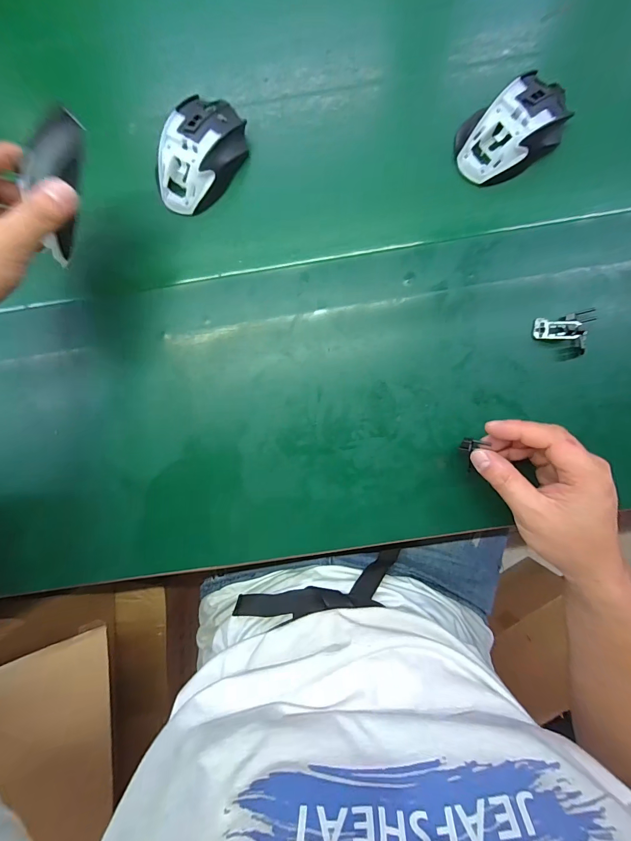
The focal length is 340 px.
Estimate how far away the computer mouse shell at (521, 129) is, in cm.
33.9
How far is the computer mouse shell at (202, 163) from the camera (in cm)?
35.3
